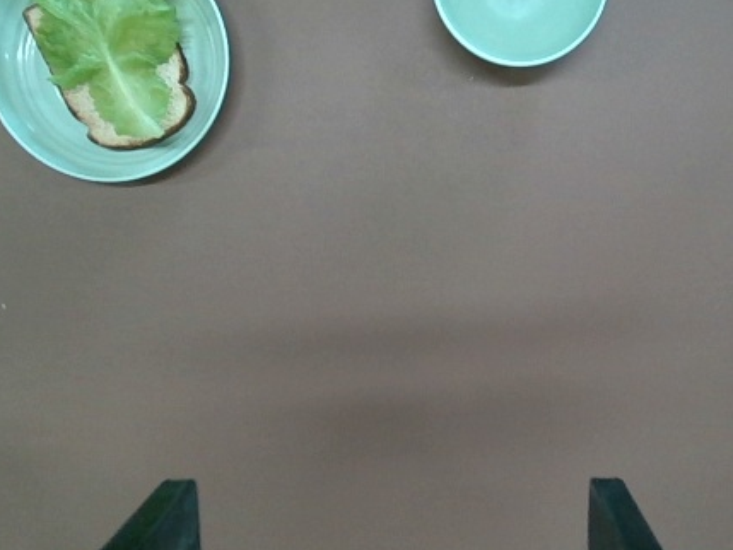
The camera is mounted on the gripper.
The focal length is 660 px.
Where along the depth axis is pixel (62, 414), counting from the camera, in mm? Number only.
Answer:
617
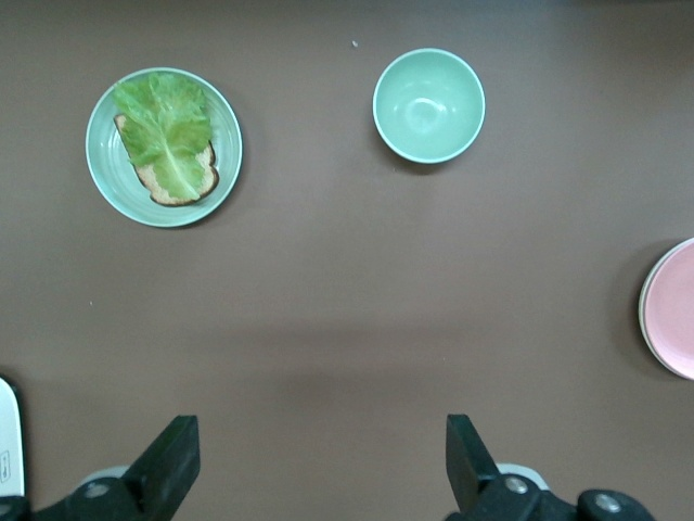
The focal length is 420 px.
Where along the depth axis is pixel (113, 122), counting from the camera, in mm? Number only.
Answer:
544
